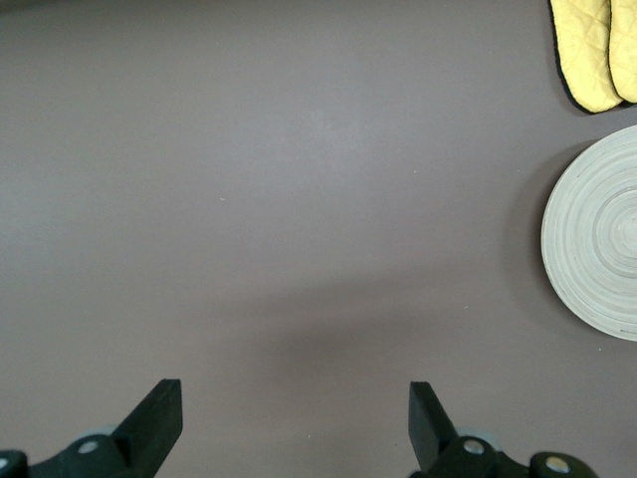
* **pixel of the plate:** (x=597, y=239)
